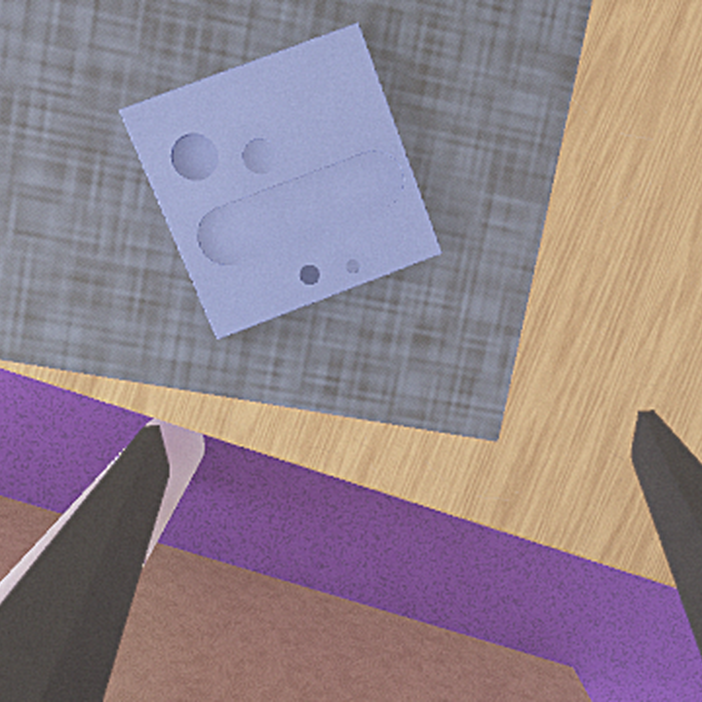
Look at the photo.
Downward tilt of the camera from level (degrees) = 81
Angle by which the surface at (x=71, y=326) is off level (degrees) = 0
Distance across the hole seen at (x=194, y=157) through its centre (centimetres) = 3
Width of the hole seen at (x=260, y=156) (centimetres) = 2
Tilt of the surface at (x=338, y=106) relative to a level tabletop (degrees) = 0
